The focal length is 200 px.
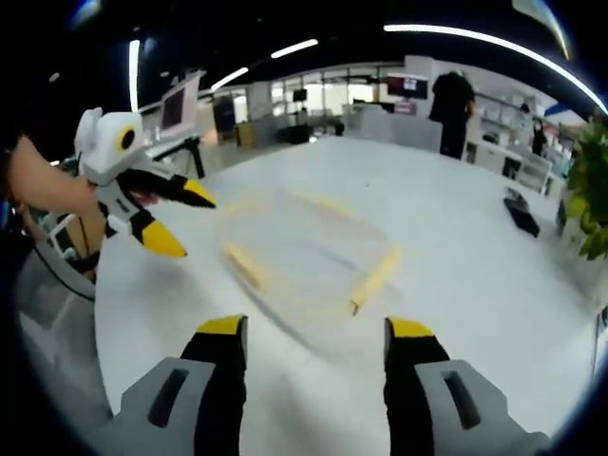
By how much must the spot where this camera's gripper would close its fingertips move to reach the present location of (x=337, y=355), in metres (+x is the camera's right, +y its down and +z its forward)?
(0.011, 0.053, 0.021)

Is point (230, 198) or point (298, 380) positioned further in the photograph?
point (230, 198)

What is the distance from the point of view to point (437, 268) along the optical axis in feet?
0.713

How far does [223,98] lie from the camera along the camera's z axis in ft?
14.528

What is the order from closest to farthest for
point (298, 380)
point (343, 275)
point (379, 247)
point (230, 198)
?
point (298, 380) → point (343, 275) → point (379, 247) → point (230, 198)

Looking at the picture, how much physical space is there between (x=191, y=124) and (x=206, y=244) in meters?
0.545

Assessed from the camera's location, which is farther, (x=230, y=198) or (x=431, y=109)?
(x=431, y=109)

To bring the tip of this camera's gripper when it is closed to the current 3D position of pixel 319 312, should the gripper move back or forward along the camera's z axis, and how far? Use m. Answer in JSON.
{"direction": "forward", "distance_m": 0.061}

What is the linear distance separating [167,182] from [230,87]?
20.843 ft

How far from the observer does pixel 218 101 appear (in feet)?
14.528

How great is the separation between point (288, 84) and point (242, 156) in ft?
9.494

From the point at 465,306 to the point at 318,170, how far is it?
1.560 ft

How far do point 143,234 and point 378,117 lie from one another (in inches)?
44.77

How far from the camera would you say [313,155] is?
686 millimetres

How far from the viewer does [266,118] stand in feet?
14.655

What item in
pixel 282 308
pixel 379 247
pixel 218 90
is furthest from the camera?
pixel 218 90

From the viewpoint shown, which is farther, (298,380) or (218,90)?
(218,90)

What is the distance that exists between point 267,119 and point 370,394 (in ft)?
17.720

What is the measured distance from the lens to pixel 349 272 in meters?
0.230

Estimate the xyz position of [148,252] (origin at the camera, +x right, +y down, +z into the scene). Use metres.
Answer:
(-0.300, 0.040, 0.281)

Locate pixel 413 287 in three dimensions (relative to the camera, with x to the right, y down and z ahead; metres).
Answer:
(0.115, 0.064, 0.200)

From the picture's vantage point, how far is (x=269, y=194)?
16.79 inches

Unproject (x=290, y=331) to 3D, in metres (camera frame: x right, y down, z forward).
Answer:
(-0.020, 0.095, 0.173)

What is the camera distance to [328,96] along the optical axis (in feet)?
15.418

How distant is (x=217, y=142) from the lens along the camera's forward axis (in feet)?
15.816

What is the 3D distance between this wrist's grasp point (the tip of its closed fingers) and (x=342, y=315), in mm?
64

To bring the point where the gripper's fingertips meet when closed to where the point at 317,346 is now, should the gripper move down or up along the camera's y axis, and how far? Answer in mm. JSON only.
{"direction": "down", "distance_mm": 48}
